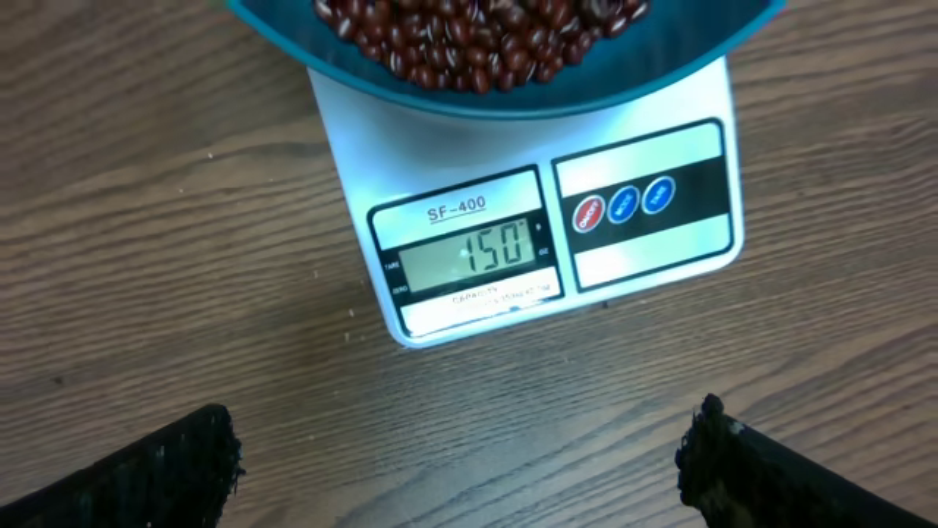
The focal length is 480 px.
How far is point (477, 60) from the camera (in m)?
0.142
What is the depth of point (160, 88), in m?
0.192
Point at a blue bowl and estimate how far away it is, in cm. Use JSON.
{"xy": [689, 31], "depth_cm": 11.9}
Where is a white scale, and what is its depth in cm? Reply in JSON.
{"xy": [525, 219], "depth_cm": 18.8}
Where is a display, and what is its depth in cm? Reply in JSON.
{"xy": [474, 254], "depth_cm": 19.1}
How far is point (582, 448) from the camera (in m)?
0.225
